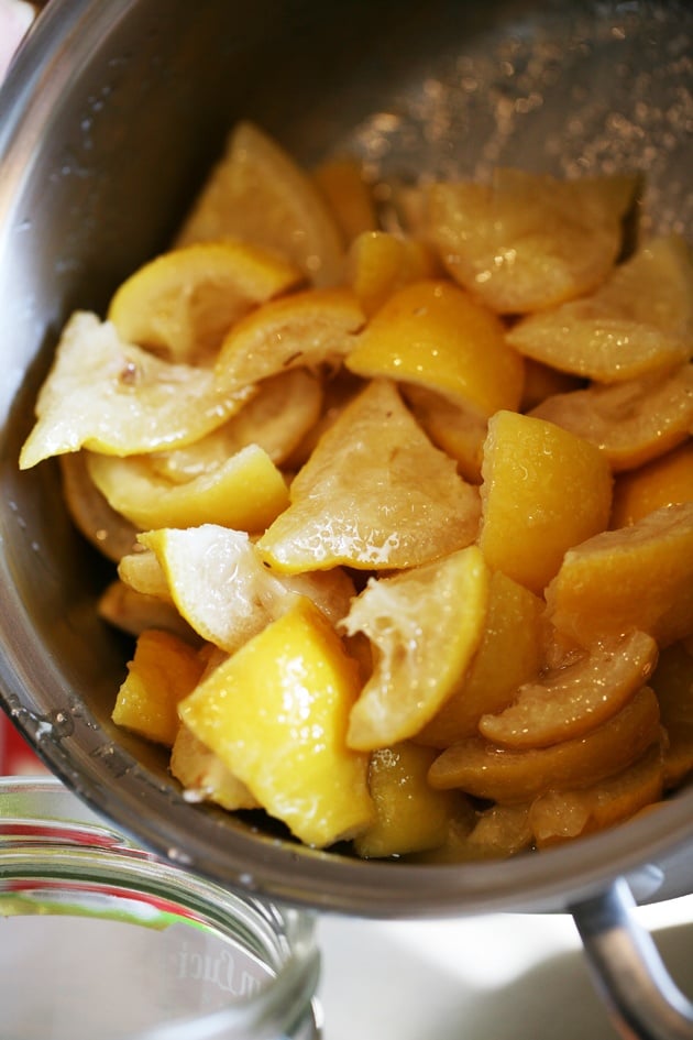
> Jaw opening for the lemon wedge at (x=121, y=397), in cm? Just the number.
2.9
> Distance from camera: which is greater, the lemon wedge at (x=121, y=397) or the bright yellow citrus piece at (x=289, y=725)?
lemon wedge
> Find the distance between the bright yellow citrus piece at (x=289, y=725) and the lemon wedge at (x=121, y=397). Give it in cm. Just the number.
9.9
